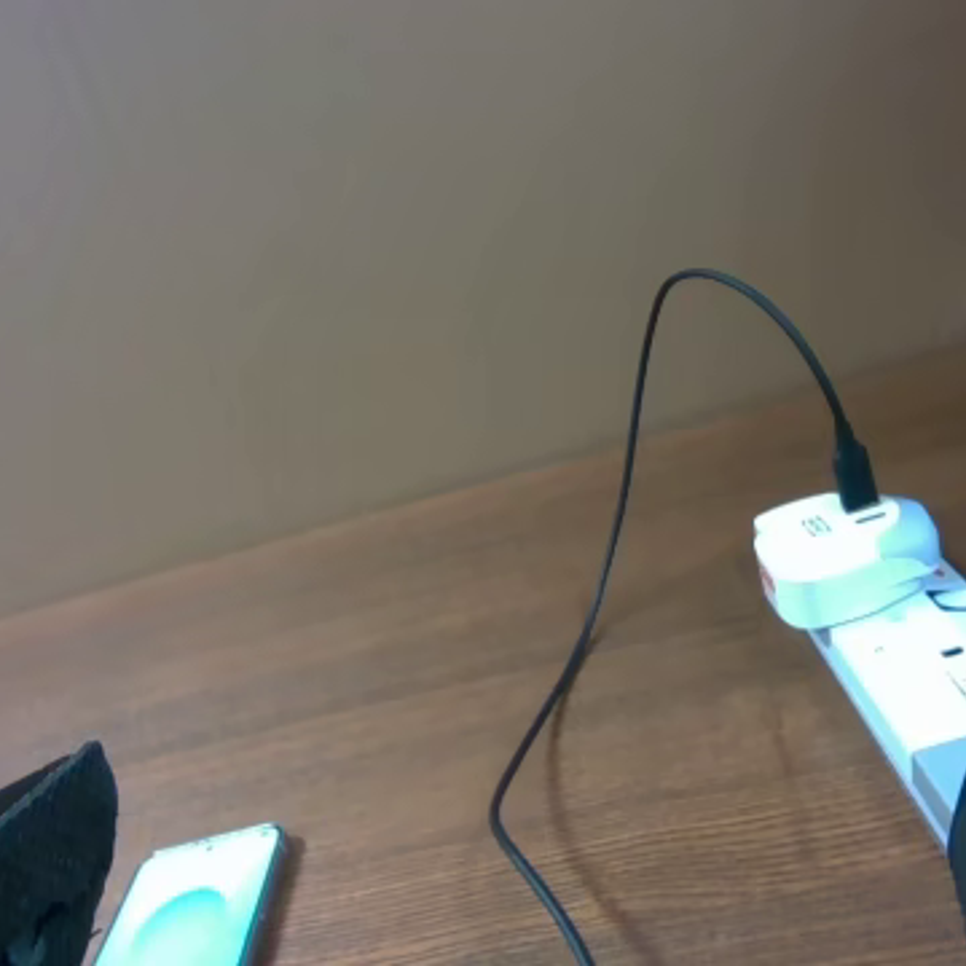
- Work out how far the phone seen at (194, 910) is from the camera's viewpoint. Use cm. Leave out the unit.
= 34
- Any idea how wide the white adapter seen at (849, 562) is in cm? Leave out the unit.
= 7
- From this vantage point, how far off is the white adapter seen at (849, 562) in cm? Leave out the unit.
= 33
